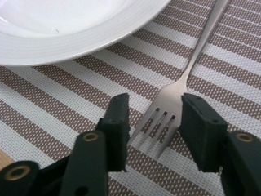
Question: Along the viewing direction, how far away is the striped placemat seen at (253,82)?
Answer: 4.9 inches

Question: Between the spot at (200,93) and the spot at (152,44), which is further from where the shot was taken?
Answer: the spot at (152,44)

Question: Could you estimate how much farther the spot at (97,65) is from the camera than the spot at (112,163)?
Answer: 2.8 inches

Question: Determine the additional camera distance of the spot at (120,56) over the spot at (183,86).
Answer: 1.1 inches

